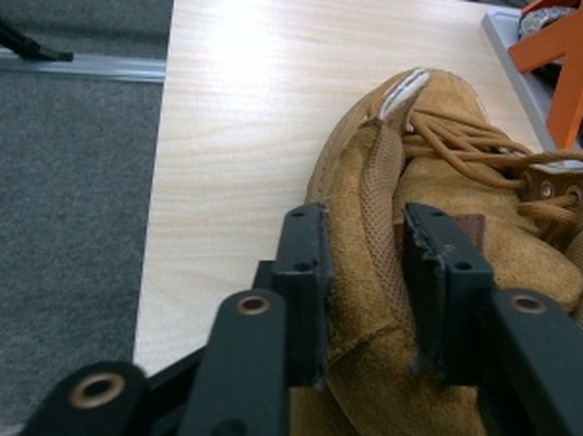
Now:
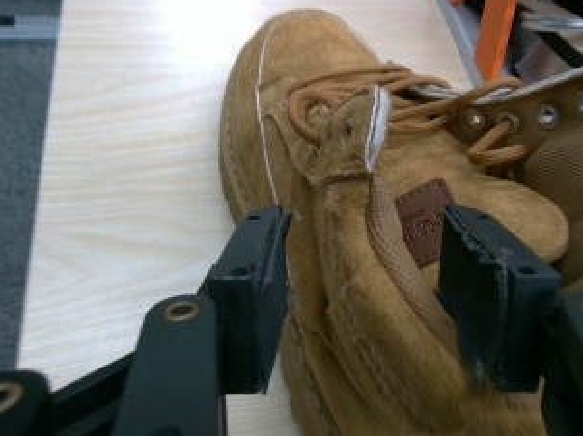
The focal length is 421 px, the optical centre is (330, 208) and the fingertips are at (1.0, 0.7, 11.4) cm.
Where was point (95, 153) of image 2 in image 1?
[198, 192]
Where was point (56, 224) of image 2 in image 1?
[164, 260]
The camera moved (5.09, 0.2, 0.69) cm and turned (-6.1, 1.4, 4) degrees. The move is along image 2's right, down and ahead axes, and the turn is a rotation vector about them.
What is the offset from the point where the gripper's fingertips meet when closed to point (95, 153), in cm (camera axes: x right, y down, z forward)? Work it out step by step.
In image 1: (198, 192)
Lens distortion: small
With the camera's turn undone = (198, 192) rotated by (6.1, -1.4, -4) degrees = (183, 156)
Disparity in x = 183 − 95 = 88 px
Pixels from centre = 183 − 330 = -147 px
Depth = (focal length × move right − pixels from centre × move ahead) / disparity = (421 × 5.09 − (-147) × 0.69) / 88 = (2142.89 − (-101.43)) / 88 = 2244.32 / 88 = 25.5 cm
Right of the camera ≈ -14.4 cm
Down from the camera ≈ -3.4 cm
From the fingertips = (right, down, depth) − fingertips = (-14.4, -3.4, 25.5) − (1.0, 0.7, 11.4) = (-15.4, -4.1, 14.1) cm
Is that point where the fingertips would close? no
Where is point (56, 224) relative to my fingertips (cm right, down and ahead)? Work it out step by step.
In image 1: (164, 260)
Lens distortion: small
With the camera's turn undone = (164, 260) rotated by (6.1, -1.4, -4) degrees = (156, 227)
Disparity in x = 156 − 56 = 100 px
Pixels from centre = 156 − 330 = -174 px
Depth = (focal length × move right − pixels from centre × move ahead) / disparity = (421 × 5.09 − (-174) × 0.69) / 100 = (2142.89 − (-120.06)) / 100 = 2262.95 / 100 = 22.6 cm
Right of the camera = (x − centre x) × depth / focal length = (56 − 330) × 22.6 / 421 = -14.7 cm
Down from the camera = (y − centre y) × depth / focal length = (224 − 208) × 22.6 / 421 = 0.9 cm
From the fingertips = (right, down, depth) − fingertips = (-14.7, 0.9, 22.6) − (1.0, 0.7, 11.4) = (-15.7, 0.2, 11.2) cm
Is that point where the fingertips would close? no
